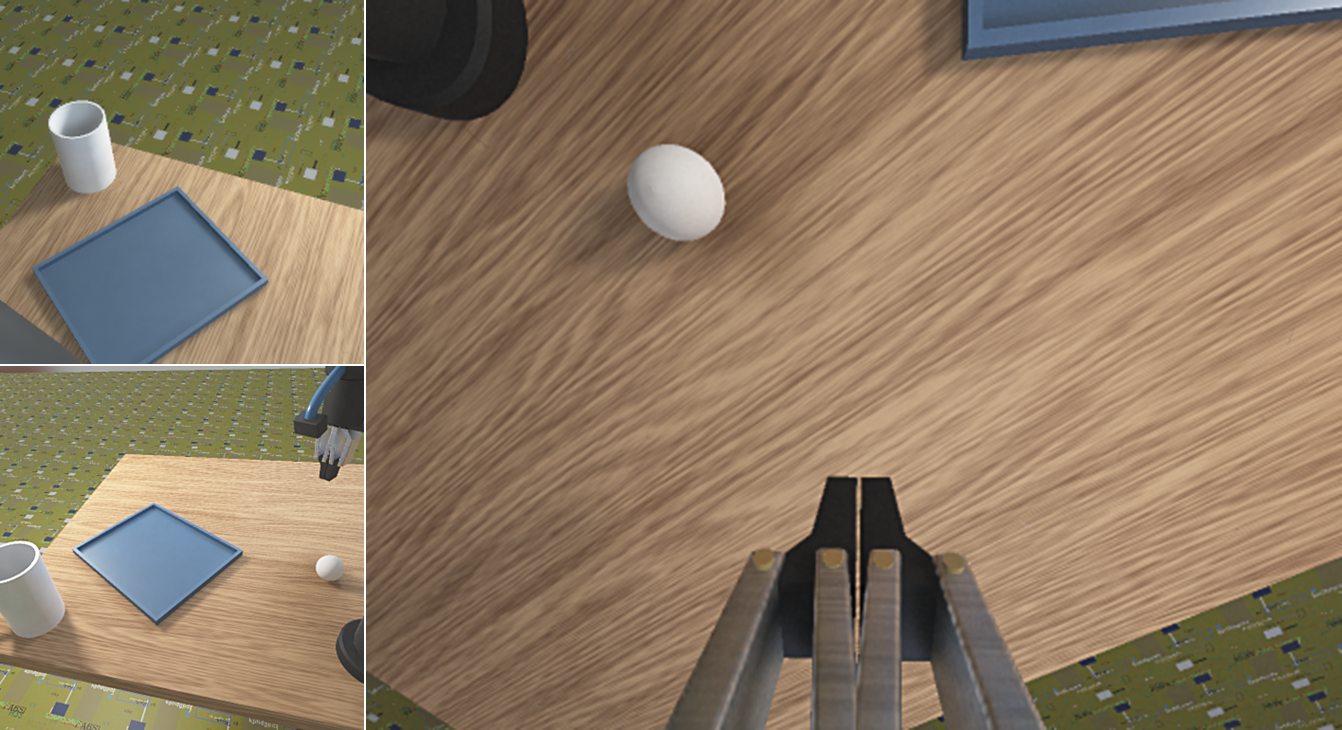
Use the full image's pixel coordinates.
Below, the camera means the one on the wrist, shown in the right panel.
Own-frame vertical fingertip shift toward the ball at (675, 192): Up.
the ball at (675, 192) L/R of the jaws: Left.
